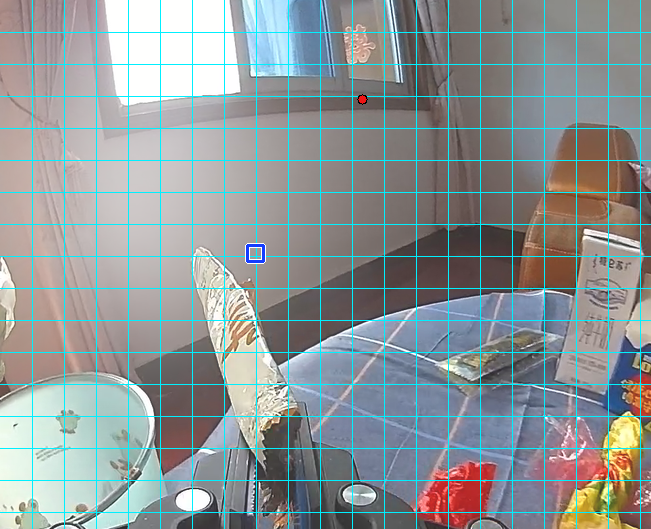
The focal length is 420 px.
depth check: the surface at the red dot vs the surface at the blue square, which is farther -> My answer is the surface at the red dot.
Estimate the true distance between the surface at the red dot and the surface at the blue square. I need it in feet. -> The distance is about 3.0 feet.
